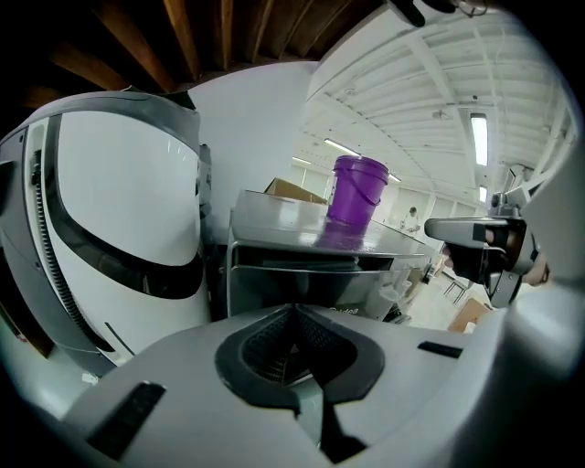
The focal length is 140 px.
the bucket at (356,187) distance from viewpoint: 33 cm
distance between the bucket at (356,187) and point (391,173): 575 cm
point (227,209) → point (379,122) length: 317 cm
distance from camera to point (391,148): 271 cm
